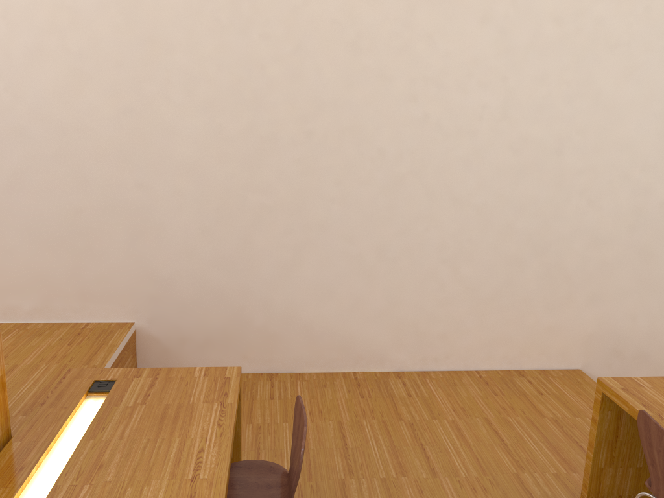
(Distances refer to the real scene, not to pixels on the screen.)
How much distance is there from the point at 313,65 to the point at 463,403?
232cm

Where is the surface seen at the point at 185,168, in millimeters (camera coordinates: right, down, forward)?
(-923, -509, 3629)

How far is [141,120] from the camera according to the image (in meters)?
3.54

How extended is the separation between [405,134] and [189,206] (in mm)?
1469

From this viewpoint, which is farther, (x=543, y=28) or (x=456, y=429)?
(x=543, y=28)

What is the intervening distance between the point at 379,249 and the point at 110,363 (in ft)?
5.93

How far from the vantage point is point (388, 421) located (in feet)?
11.1

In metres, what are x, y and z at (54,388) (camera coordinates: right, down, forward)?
(-1.14, 0.57, 2.36)

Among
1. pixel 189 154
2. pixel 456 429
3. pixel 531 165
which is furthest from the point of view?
pixel 531 165

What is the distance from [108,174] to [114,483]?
2.29 m

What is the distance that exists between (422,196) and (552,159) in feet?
2.99

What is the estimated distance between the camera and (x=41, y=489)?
69.3 inches

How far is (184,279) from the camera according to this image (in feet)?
12.4

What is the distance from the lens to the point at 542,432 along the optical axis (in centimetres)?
332

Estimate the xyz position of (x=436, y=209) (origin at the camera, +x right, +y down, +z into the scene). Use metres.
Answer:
(0.70, -0.27, 3.85)

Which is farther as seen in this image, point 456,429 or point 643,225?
point 643,225

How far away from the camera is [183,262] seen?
376 centimetres

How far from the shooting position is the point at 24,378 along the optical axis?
2.95 metres

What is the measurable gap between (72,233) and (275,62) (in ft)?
5.48

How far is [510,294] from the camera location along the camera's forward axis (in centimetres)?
404

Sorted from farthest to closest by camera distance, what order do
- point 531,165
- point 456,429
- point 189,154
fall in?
point 531,165, point 189,154, point 456,429

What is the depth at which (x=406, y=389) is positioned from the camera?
3.80 meters
